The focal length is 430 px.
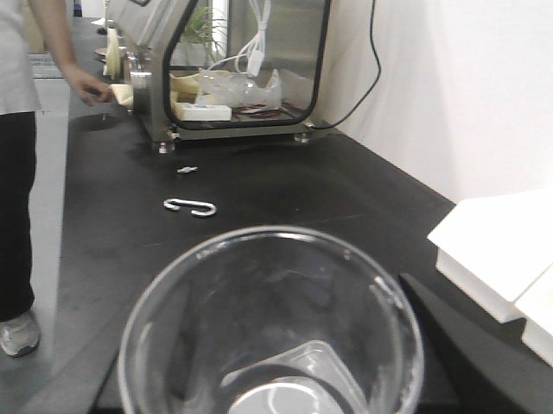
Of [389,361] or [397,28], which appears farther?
[397,28]

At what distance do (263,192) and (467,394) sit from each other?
2.686ft

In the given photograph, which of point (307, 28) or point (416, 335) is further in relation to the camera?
point (307, 28)

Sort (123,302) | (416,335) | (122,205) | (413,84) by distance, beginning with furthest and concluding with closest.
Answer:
(413,84) → (122,205) → (123,302) → (416,335)

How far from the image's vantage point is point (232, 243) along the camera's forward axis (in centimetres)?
11.6

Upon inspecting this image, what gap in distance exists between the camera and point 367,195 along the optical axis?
92.5 centimetres

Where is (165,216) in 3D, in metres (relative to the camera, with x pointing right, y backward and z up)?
(-0.200, -0.772, -0.040)

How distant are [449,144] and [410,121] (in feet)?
0.440

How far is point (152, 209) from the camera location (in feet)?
2.591

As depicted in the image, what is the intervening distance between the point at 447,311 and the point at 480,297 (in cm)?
57.9

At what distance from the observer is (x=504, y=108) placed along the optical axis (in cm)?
79.2

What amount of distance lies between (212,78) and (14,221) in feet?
2.489

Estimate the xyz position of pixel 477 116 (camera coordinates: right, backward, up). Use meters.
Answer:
(0.396, -0.849, 0.153)

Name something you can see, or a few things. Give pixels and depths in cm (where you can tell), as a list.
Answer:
- person (17, 129): 118.8 cm
- glass-fronted cabinet (234, 70)

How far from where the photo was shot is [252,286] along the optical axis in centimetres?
12.0

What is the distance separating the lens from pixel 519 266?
0.553 meters

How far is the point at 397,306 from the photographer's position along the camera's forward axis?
0.345 ft

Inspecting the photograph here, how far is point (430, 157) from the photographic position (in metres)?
0.978
